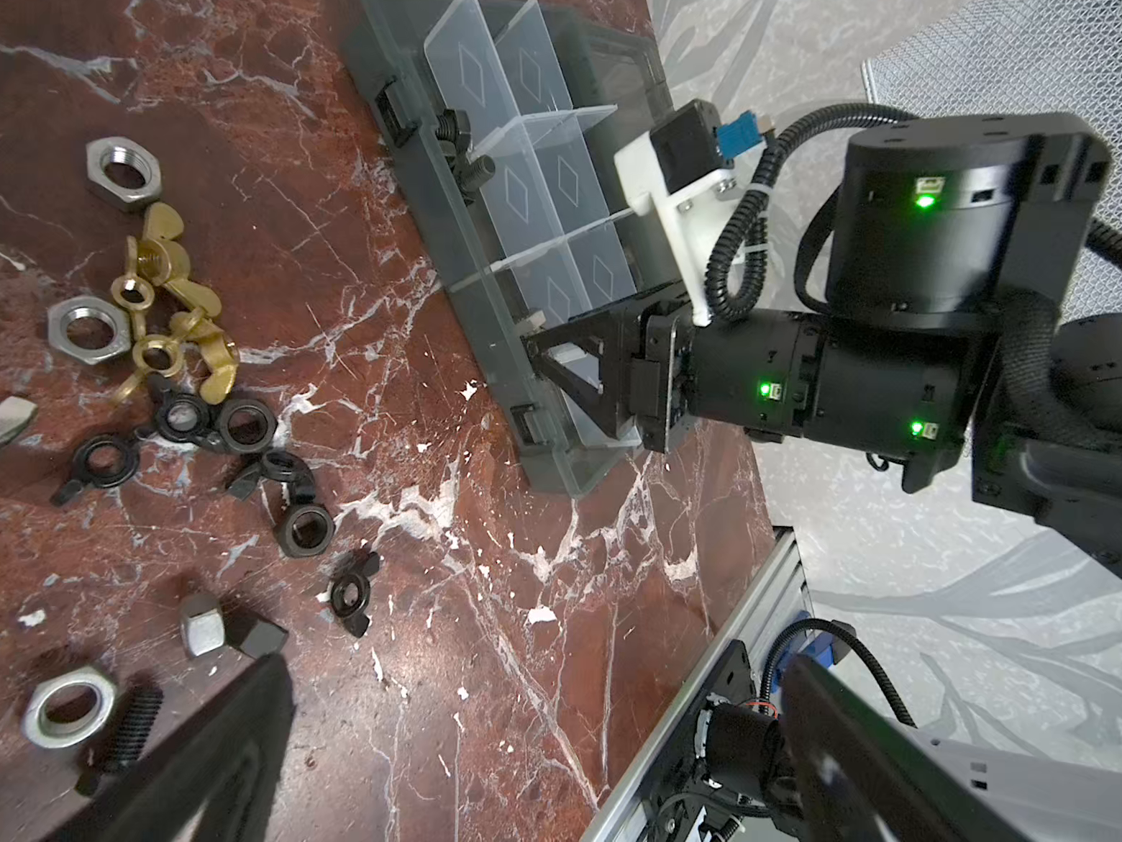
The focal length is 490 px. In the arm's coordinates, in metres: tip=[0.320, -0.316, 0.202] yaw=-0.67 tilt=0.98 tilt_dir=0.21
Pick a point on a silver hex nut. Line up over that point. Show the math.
Silver hex nut: at (68, 707)
Where the gripper would land: (257, 594)
Error right in the image ~ -0.059 m
Error up in the image ~ -0.033 m
Image right, in the arm's axes = (cos(yaw), sin(yaw)) = (cos(-0.67), sin(-0.67)) = (0.784, -0.621)
Image up, in the arm's axes = (-sin(yaw), cos(yaw)) = (0.621, 0.784)
Move = error right * image right + error up * image up = -0.059 * (0.784, -0.621) + (-0.033) * (0.621, 0.784) = (-0.067, 0.011) m
Goal = tip + move = (0.320, -0.316) + (-0.067, 0.011) = (0.253, -0.305) m
Length of the move = sqrt((-0.067)**2 + 0.011**2) = 0.068 m
Lined up before the move (within 0.02 m)? 0.068 >= 0.02, so no
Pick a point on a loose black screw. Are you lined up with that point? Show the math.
Loose black screw: at (132, 722)
Where the gripper would land: (257, 594)
Error right in the image ~ -0.040 m
Error up in the image ~ -0.039 m
Image right, in the arm's axes = (cos(yaw), sin(yaw)) = (cos(-0.67), sin(-0.67)) = (0.784, -0.621)
Image up, in the arm's axes = (-sin(yaw), cos(yaw)) = (0.621, 0.784)
Move = error right * image right + error up * image up = -0.040 * (0.784, -0.621) + (-0.039) * (0.621, 0.784) = (-0.056, -0.006) m
Goal = tip + move = (0.320, -0.316) + (-0.056, -0.006) = (0.264, -0.322) m
Length of the move = sqrt((-0.056)**2 + (-0.006)**2) = 0.056 m
Lined up (within 0.02 m)? 0.056 >= 0.02, so no
